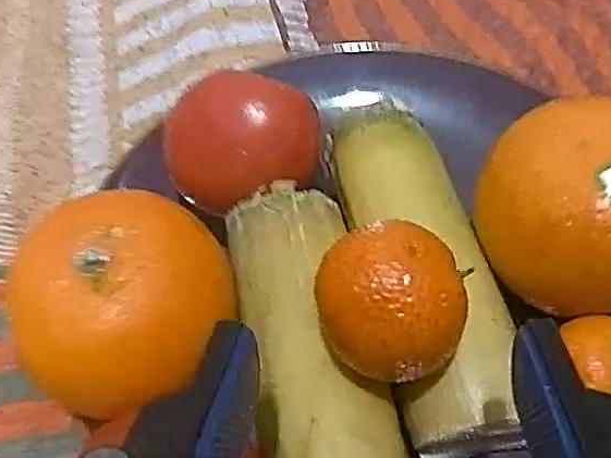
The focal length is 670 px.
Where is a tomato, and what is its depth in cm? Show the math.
Pixel: (244, 131)
Edge pixels: (166, 162), (314, 107)
Size in pixels = √((314 − 166)² + (162 − 107)²) = 158 px
Actual size ≈ 4.9 cm
Distance from the camera = focal length × actual size / size in pixels = 670 × 4.9 / 158 = 20.8 cm
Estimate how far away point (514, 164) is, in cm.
18.1
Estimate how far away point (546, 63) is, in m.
0.27
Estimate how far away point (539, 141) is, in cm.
18.0
